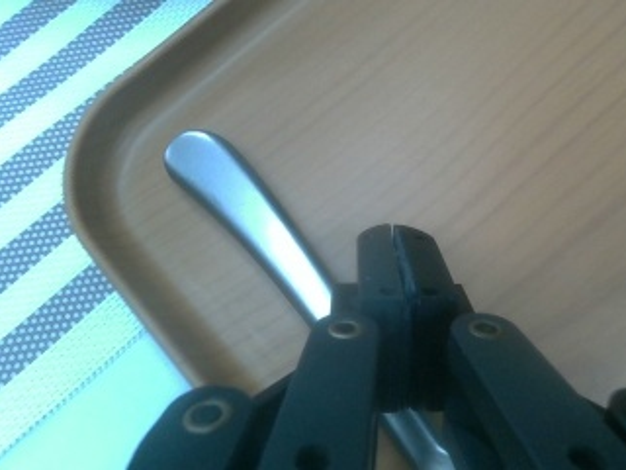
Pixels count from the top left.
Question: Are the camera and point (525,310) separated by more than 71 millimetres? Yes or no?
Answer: yes

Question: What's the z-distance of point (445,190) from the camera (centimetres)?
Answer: Close to 11.7 centimetres.

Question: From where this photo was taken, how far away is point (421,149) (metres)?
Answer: Roughly 0.120 metres.

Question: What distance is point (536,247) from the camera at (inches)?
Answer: Approximately 4.3 inches.

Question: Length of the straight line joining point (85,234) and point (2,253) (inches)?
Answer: Somewhere around 1.5 inches.

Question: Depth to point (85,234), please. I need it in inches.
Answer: Its depth is about 4.6 inches.

